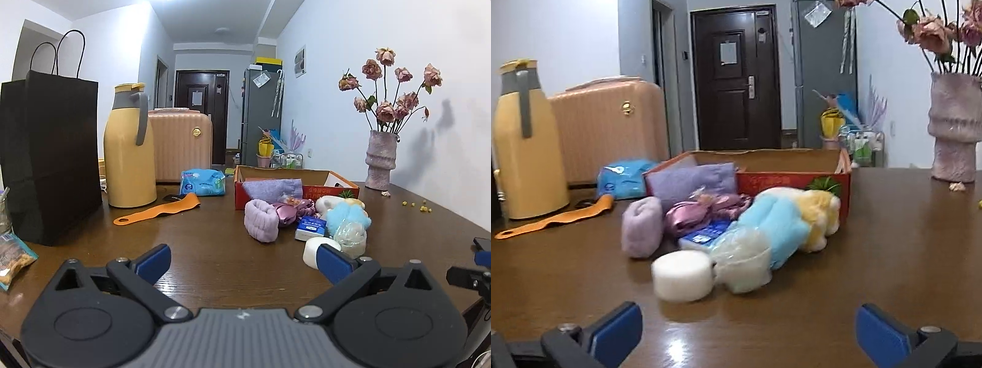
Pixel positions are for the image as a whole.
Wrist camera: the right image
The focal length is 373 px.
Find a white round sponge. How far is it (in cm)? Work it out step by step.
Pixel: (683, 275)
Opposite edges: (652, 280), (713, 272)
Apparent size = √((713 − 652)² + (280 − 272)²) = 62 px
Real size ≈ 6.0 cm
Depth = focal length × real size / apparent size = 373 × 6.0 / 62 = 36.1 cm
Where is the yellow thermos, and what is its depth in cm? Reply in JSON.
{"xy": [527, 144], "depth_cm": 59.1}
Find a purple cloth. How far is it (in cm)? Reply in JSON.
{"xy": [694, 179], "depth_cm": 54.0}
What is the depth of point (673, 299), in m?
0.35
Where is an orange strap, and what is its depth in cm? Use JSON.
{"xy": [554, 221], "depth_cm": 58.9}
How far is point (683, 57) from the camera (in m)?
4.50
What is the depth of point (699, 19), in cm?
458.1
